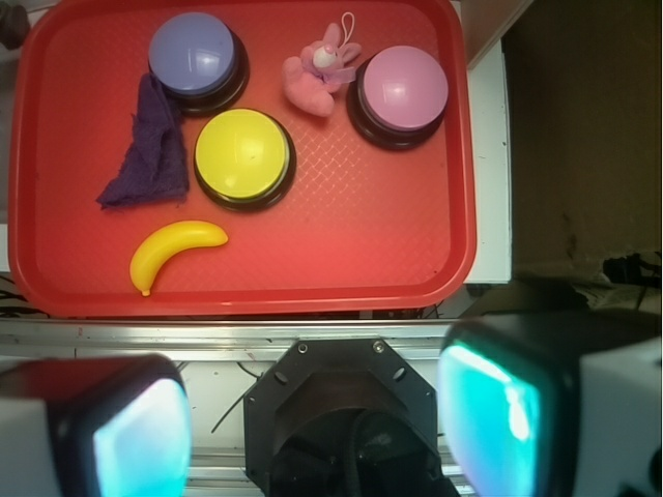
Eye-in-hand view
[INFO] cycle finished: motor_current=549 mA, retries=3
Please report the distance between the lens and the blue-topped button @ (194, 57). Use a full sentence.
The estimated depth of the blue-topped button @ (194, 57) from the camera is 26.5 cm.
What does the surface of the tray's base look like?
It has a fine, repeating textured pattern pressed into it.
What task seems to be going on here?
A robot or hand-held gripper seems to be set up to handle objects on a tray, though nothing is being gripped yet.
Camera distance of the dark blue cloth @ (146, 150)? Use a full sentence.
Along the camera's viewing axis, the dark blue cloth @ (146, 150) is 26.9 cm out.
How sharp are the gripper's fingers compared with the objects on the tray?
The gripper's fingers are blurry, while the objects on the tray are fairly sharp.
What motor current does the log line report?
549 mA
